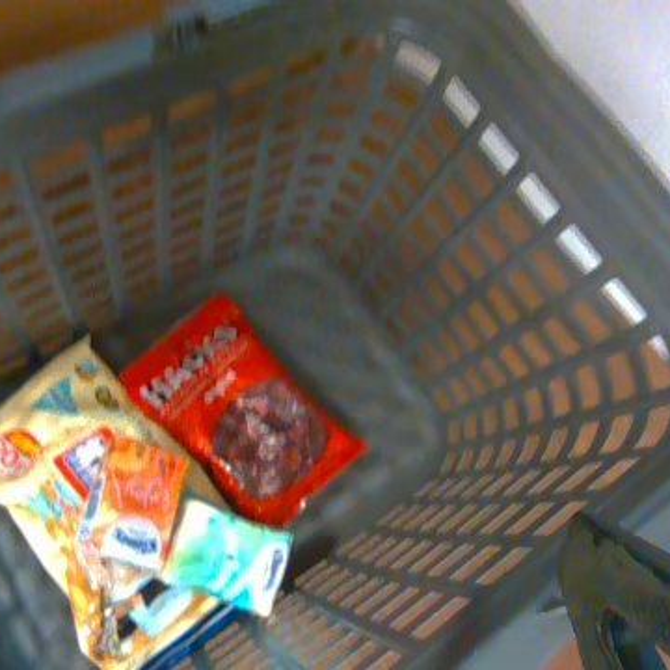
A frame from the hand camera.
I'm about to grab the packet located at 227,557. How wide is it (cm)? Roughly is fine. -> 5 centimetres
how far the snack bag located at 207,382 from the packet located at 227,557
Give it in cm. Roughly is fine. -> 13 centimetres
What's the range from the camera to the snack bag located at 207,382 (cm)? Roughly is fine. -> 44 centimetres
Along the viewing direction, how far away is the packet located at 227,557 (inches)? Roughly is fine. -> 15 inches
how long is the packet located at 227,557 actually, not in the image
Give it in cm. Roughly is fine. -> 7 centimetres
